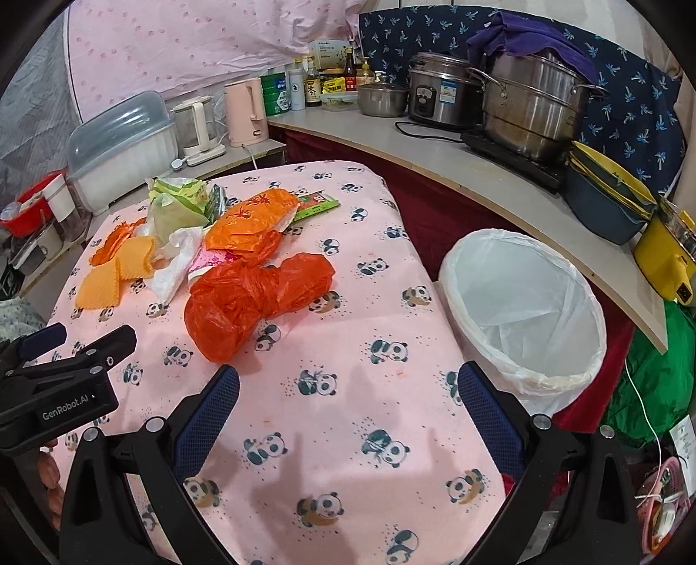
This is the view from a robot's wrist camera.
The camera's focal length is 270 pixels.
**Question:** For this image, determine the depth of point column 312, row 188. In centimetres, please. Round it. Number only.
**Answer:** 46

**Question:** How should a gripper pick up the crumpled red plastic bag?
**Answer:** Pinch a gathered fold and lift gently

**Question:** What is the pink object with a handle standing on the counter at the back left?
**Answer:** It is a kettle.

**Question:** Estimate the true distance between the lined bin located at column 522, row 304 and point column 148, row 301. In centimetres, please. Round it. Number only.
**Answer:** 59

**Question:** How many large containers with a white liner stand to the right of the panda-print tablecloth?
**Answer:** Just one

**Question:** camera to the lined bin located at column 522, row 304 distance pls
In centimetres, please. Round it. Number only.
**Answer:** 40

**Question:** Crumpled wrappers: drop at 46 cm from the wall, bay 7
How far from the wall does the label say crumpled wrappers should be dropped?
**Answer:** 46 cm

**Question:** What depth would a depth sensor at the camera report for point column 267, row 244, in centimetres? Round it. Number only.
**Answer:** 28

